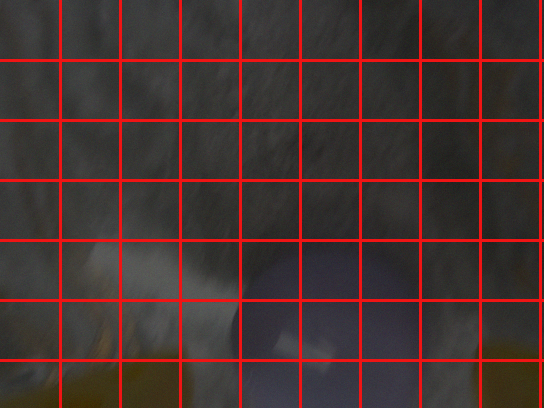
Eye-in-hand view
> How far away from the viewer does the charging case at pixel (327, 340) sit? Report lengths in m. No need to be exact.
about 0.10 m
